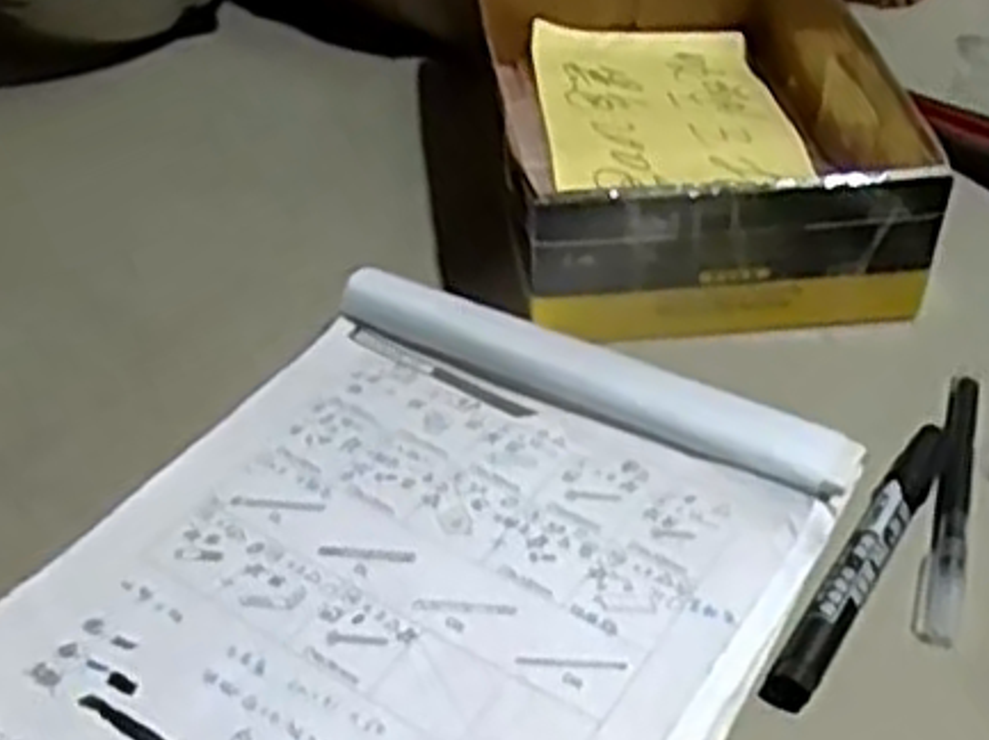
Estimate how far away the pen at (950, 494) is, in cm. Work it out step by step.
Edge pixels: (974, 379), (931, 644)
Actual span parallel to the image plane ≈ 10.0 cm
Span in the image = sqrt((974 - 931)^2 + (644 - 379)^2) = 268 px
Focal length ≈ 1290 px
Distance from the camera = focal length * actual span / span in the image = 1290 * 10.0 / 268 = 48.1 cm
